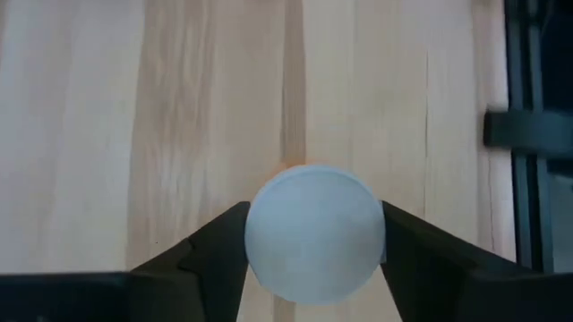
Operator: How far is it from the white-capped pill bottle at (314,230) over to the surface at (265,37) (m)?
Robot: 0.141 m.
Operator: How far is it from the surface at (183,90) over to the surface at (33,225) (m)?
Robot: 0.117 m.
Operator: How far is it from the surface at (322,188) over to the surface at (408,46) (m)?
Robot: 0.147 m.
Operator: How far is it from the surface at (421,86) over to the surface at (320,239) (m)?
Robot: 0.142 m.
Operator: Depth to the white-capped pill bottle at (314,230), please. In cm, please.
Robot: 9.2 cm.
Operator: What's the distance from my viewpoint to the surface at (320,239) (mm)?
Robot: 92 mm.
